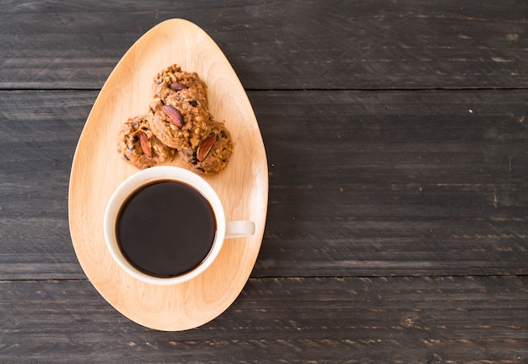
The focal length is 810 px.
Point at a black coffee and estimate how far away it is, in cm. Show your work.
Position in the image: (166, 228)
Edges: (119, 244), (213, 213)
Apparent span = sqrt((213 - 119)^2 + (244 - 213)^2) = 99 px
Actual span: about 8.7 cm
Depth = focal length * actual span / apparent span = 810 * 8.7 / 99 = 71.2 cm
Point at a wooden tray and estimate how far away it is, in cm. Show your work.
Position in the image: (114, 171)
Edges: (167, 330), (172, 19)
Apparent span = sqrt((172 - 167)^2 + (330 - 19)^2) = 311 px
Actual span: about 28.7 cm
Depth = focal length * actual span / apparent span = 810 * 28.7 / 311 = 74.7 cm
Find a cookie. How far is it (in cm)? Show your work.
Position in the image: (180, 120)
Edges: (150, 105), (208, 134)
Apparent span = sqrt((208 - 150)^2 + (134 - 105)^2) = 65 px
Actual span: about 5.6 cm
Depth = focal length * actual span / apparent span = 810 * 5.6 / 65 = 69.8 cm
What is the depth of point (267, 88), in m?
0.80
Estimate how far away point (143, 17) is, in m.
0.80
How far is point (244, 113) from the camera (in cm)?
75.1
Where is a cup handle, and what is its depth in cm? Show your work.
Position in the image: (239, 228)
Edges: (225, 230), (254, 227)
Apparent span = sqrt((254 - 225)^2 + (230 - 227)^2) = 29 px
Actual span: about 2.4 cm
Depth = focal length * actual span / apparent span = 810 * 2.4 / 29 = 67.0 cm
